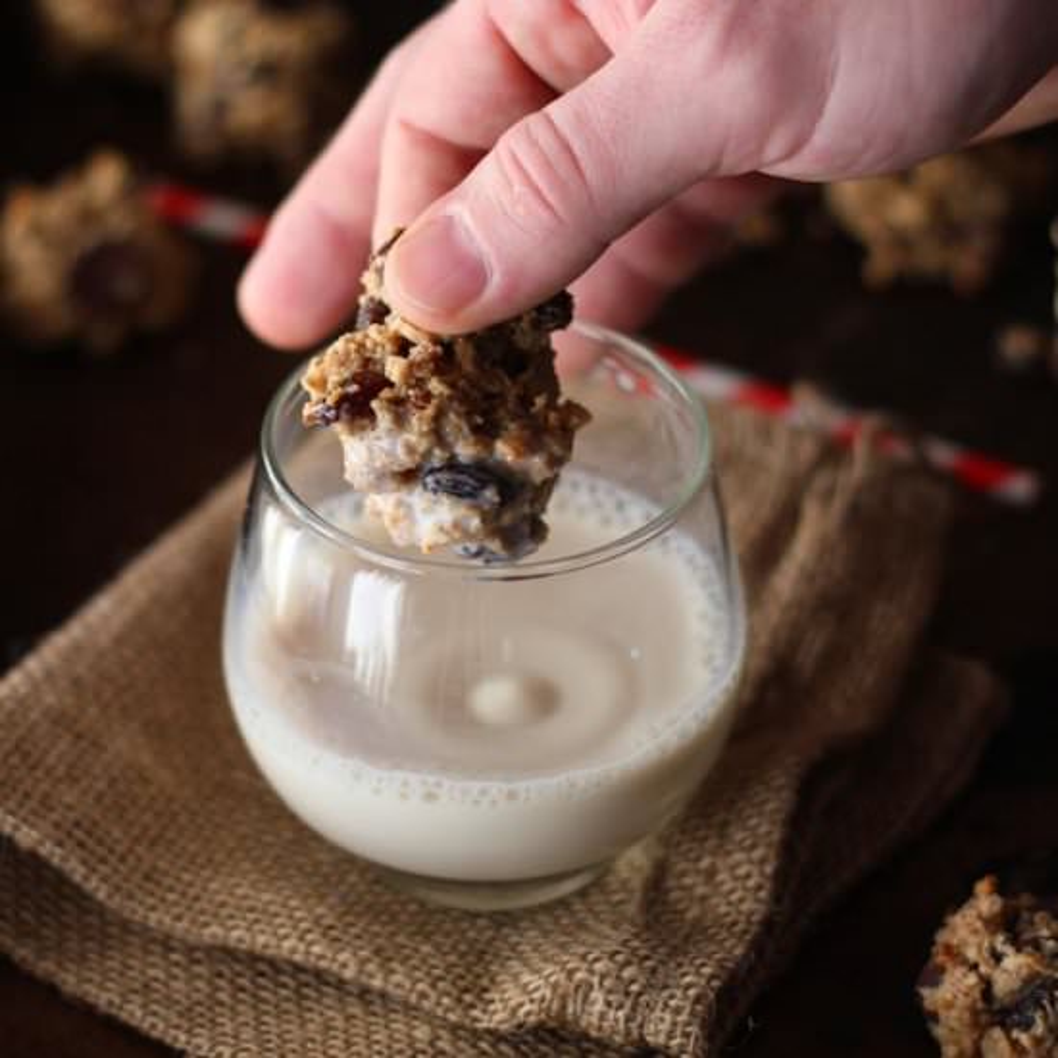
The length of the red and white striped straw at pixel (x=693, y=368) is about 198mm.
The oatmeal cookie at pixel (x=449, y=426) has a width of 40mm.
The glass of milk at pixel (x=495, y=654) is approximately 87mm in width.
